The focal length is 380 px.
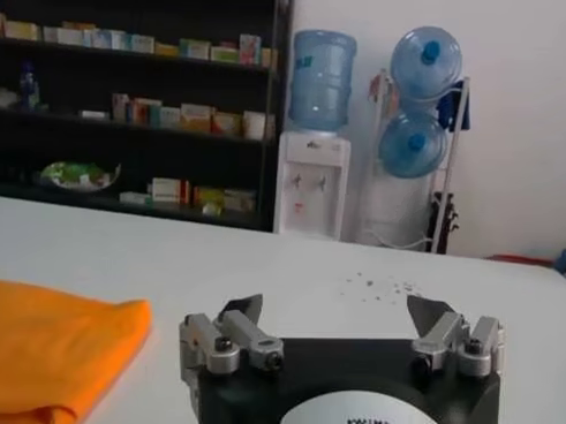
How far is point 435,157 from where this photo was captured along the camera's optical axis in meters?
1.435

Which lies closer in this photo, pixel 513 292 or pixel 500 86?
pixel 513 292

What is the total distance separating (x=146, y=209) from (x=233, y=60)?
2.636 feet

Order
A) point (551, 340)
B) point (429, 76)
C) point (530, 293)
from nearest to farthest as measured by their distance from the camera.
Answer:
point (551, 340), point (530, 293), point (429, 76)

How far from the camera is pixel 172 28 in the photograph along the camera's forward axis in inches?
72.78

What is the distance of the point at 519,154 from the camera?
1765 millimetres

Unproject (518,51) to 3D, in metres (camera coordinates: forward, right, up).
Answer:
(1.638, 1.084, 0.742)

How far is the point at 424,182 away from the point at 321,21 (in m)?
0.928

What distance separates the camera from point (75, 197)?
6.180 ft

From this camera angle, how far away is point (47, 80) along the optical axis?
2.037 metres

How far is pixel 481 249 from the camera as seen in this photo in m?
1.928

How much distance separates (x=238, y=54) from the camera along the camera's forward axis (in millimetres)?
1706

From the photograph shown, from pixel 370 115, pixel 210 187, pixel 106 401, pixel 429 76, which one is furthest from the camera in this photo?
pixel 210 187

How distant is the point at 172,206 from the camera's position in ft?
6.290

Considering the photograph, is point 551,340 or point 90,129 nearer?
point 551,340

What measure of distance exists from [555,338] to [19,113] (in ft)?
7.130

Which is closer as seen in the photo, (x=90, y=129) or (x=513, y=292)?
(x=513, y=292)

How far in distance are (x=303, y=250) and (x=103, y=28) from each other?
182.9cm

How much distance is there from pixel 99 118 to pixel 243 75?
71.8cm

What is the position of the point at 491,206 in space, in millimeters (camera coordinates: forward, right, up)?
(1856, 1080, 27)

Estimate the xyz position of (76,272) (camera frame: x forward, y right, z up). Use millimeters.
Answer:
(513, -266, -78)

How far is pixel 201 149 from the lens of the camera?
1.968 meters

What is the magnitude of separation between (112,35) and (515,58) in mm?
1824
